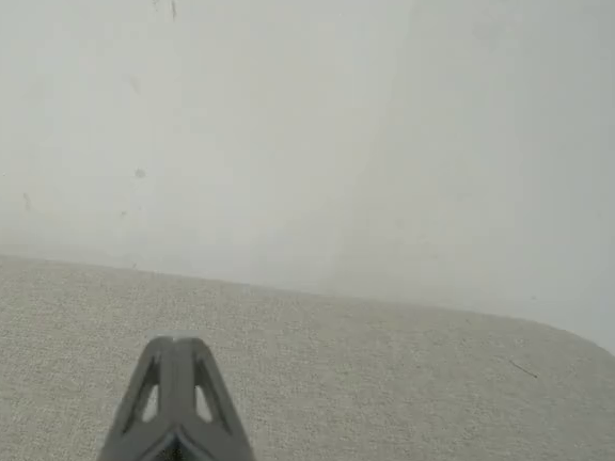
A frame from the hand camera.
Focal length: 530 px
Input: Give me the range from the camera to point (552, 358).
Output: 46.2 cm
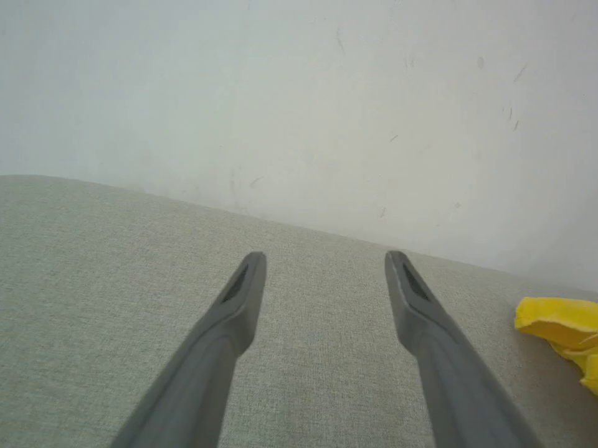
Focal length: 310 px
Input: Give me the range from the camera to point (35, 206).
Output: 34.0 cm
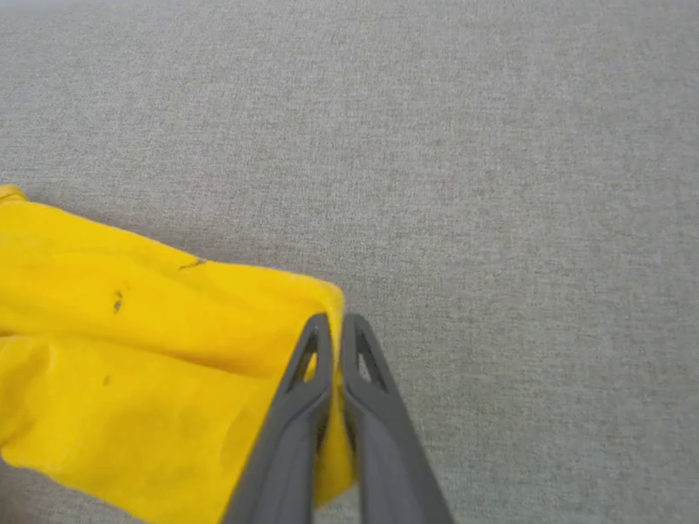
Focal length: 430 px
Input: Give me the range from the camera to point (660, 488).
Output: 15.1 cm
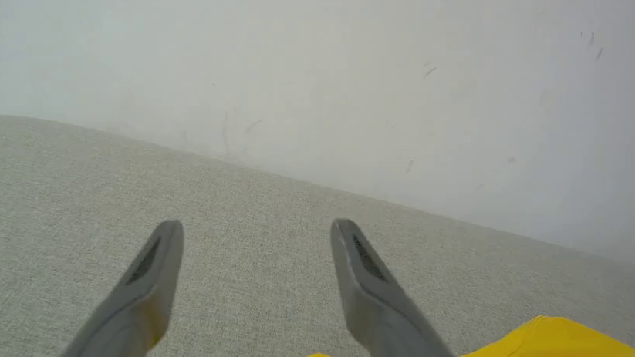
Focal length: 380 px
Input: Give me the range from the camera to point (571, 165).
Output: 55.5 cm
